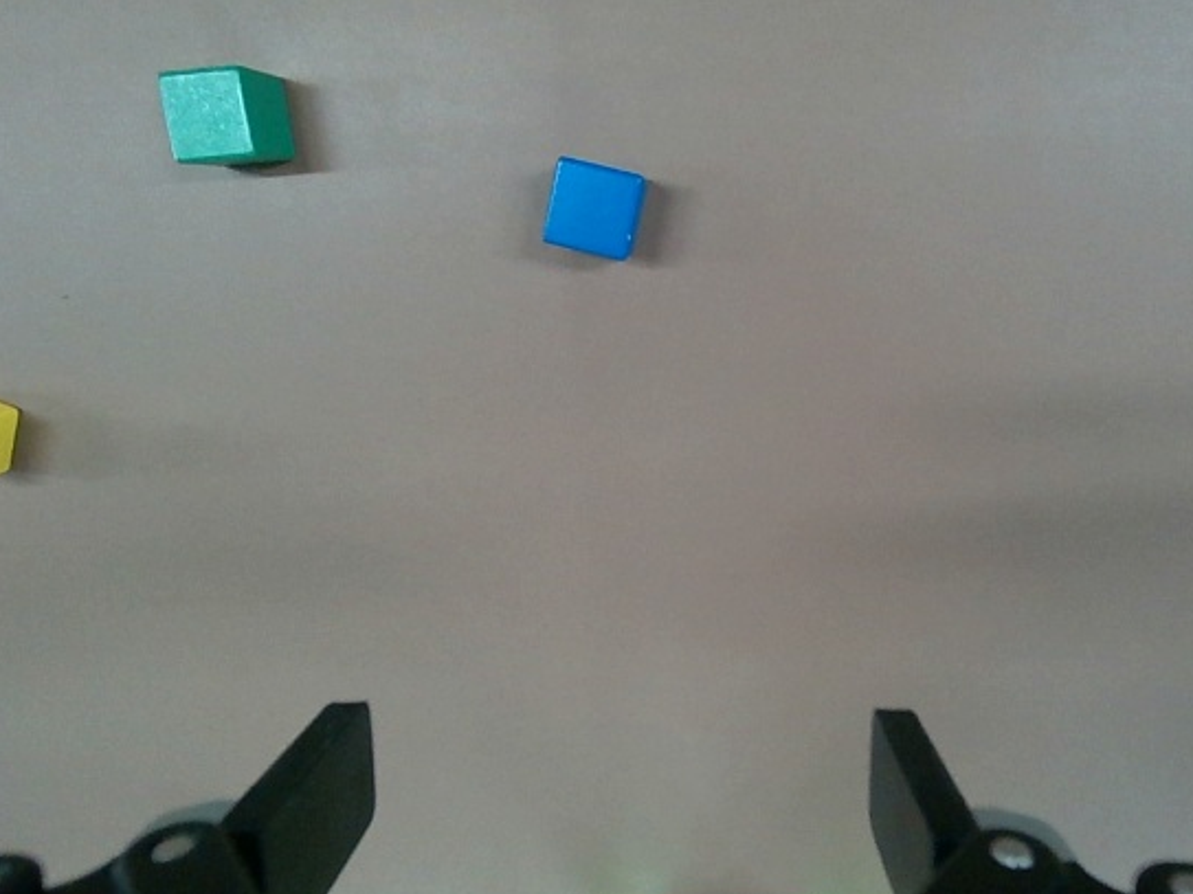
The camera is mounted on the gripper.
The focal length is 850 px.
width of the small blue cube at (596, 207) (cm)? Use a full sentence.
To fit around the small blue cube at (596, 207), the fingers should spread 5.4 cm.
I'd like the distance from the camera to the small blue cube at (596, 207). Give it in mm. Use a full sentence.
From the lens, the small blue cube at (596, 207) is about 486 mm away.
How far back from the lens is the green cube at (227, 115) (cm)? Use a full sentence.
In camera coordinates, the green cube at (227, 115) has a depth of 48.3 cm.
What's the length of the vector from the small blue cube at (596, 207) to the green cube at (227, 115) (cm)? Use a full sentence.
The straight-line distance between the small blue cube at (596, 207) and the green cube at (227, 115) is 21.8 cm.
